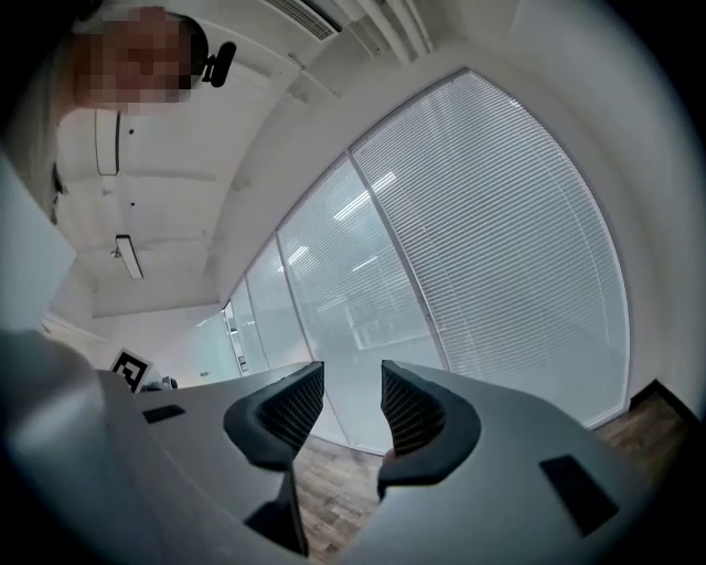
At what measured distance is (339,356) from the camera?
1.261m

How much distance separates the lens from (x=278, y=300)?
1.737m

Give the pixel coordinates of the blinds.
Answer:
(496, 244)

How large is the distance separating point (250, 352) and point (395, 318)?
2655 millimetres

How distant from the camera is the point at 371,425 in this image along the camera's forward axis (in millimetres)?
1111

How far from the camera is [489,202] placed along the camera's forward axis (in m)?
0.637

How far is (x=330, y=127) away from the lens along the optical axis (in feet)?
3.391

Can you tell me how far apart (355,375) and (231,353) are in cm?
365.6

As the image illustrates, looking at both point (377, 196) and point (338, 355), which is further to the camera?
point (338, 355)

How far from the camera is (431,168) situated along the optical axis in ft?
2.579

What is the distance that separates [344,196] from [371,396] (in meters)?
1.506

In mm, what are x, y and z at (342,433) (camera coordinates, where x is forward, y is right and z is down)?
(1295, -79, 1505)

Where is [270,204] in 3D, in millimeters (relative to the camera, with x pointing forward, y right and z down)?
(1557, -834, -790)

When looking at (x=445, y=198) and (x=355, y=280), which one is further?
(x=355, y=280)

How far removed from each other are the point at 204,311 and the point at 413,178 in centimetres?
467.2

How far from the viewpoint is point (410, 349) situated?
0.927 m

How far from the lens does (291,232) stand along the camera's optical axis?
154.5 cm

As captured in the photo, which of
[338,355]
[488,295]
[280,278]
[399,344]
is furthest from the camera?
[280,278]
